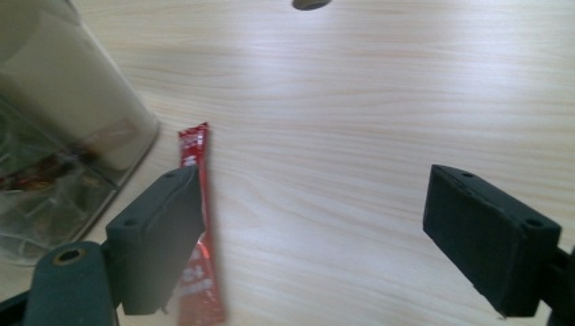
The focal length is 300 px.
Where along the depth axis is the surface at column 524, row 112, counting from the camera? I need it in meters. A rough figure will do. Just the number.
0.19
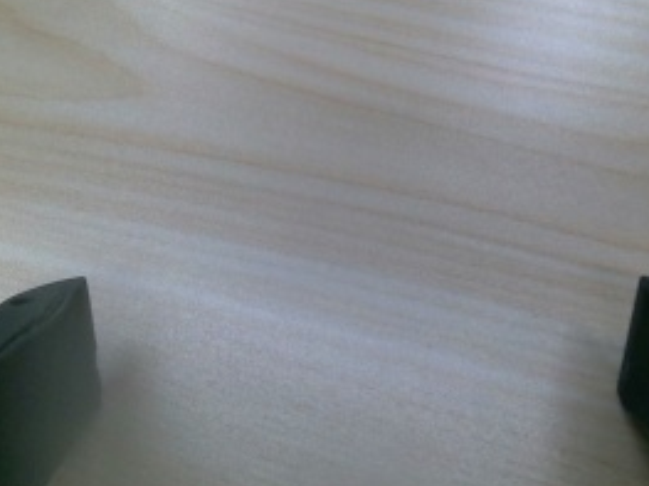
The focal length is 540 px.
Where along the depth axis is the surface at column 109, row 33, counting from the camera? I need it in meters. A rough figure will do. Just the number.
0.14
